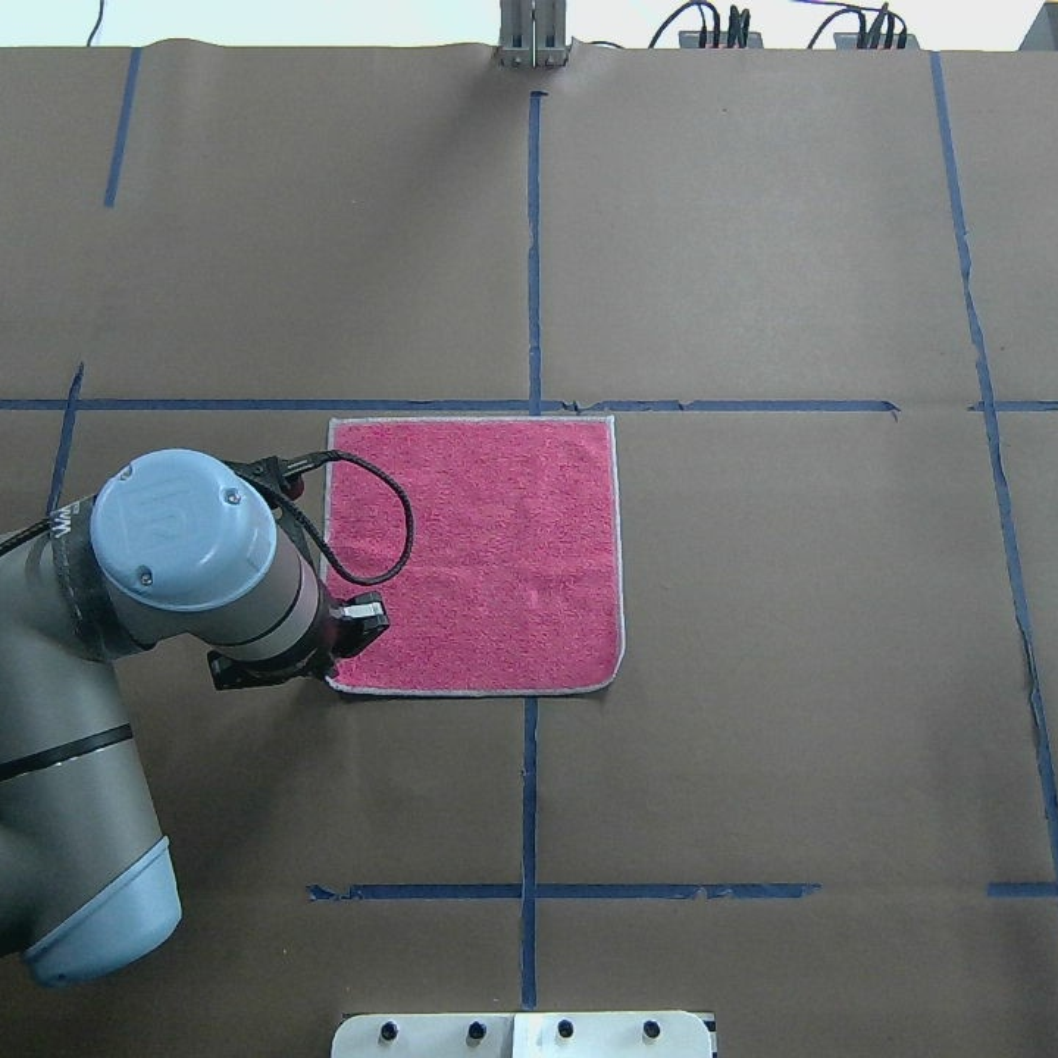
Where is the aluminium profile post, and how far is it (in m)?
(531, 34), 0.992 m
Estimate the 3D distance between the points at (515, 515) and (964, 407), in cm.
40.5
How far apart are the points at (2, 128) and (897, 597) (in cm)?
94.1
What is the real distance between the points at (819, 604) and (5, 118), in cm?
89.7
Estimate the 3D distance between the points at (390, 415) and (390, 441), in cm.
2.6
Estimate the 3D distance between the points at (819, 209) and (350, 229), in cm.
44.2
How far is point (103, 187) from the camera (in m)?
0.975
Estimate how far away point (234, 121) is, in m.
1.003
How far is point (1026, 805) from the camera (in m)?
0.782
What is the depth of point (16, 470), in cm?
86.7
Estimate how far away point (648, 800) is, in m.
0.780
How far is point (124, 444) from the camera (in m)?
0.882
